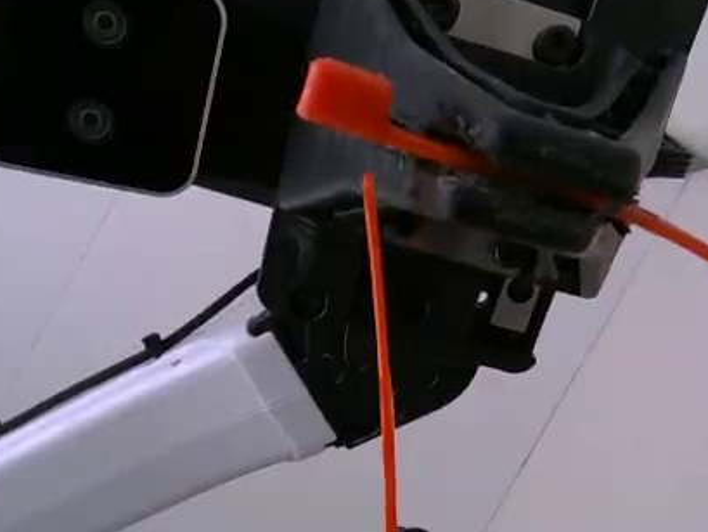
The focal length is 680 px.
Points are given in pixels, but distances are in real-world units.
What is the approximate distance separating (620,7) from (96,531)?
25.6 centimetres

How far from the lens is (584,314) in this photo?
848 mm

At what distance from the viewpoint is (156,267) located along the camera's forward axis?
0.834m

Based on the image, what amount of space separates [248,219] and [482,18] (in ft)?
2.372

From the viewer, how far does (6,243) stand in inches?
32.74

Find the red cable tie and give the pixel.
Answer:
(345, 90)

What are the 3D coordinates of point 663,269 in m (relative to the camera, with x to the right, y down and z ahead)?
(0.367, 0.004, 0.785)

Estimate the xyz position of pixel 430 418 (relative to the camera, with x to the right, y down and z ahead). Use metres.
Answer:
(0.096, 0.193, 0.844)

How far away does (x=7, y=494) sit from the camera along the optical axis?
10.42 inches

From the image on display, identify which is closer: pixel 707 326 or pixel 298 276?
pixel 298 276

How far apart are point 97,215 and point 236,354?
0.659 m

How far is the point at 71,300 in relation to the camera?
0.832 metres

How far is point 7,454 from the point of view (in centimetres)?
26.7

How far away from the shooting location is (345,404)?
0.230 meters

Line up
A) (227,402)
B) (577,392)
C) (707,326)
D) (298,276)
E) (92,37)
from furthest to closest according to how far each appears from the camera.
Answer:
(577,392), (707,326), (227,402), (298,276), (92,37)

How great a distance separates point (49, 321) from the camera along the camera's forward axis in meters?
0.831

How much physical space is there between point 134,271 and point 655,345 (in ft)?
1.988

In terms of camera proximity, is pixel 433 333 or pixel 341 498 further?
pixel 341 498
